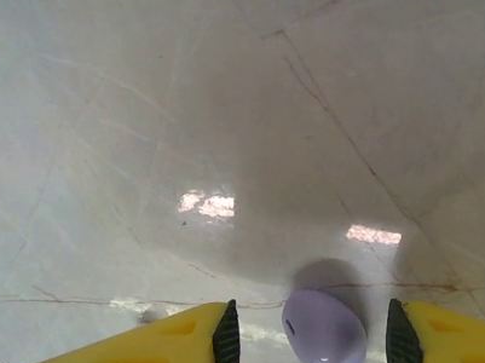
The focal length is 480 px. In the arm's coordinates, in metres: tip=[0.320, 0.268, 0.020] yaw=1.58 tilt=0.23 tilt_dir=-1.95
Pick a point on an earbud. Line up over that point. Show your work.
Earbud: pixel (327, 335)
Going straight down, the gripper lands at: (313, 317)
Offset right in the picture ≈ 0.003 m
Offset up in the picture ≈ -0.002 m
Picture right, in the arm's axes = (cos(yaw), sin(yaw)) = (cos(1.58), sin(1.58)) = (-0.009, 1.000)
Picture up, in the arm's axes = (-sin(yaw), cos(yaw)) = (-1.000, -0.009)
Move = offset right × picture right + offset up × picture up = 0.003 × (-0.009, 1.000) + (-0.002) × (-1.000, -0.009) = (0.002, 0.003) m
New position = tip + move = (0.320, 0.268) + (0.002, 0.003) = (0.322, 0.271) m
Length of the move = √(0.002² + 0.003²) = 0.004 m
Lined up to begin with (within 0.02 m)? 0.004 < 0.02, so yes
